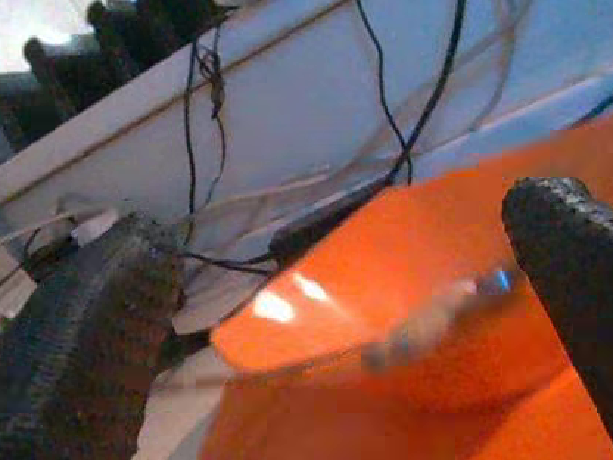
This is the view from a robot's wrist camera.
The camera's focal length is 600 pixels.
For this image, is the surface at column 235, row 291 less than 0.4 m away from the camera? no
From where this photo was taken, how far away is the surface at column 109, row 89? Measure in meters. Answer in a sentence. I'd say 0.702 m.
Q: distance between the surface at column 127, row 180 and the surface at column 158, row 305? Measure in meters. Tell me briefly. Somewhere around 0.605 m.
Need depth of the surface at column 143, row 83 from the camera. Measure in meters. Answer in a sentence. I'd estimate 0.605 m.
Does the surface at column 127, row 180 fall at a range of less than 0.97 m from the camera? yes
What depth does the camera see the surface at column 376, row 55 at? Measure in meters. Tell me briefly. Depth: 0.536 m.
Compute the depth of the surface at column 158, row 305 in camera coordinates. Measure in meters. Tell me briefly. Roughly 0.095 m.
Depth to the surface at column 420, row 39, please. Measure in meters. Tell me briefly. 0.520 m or so.
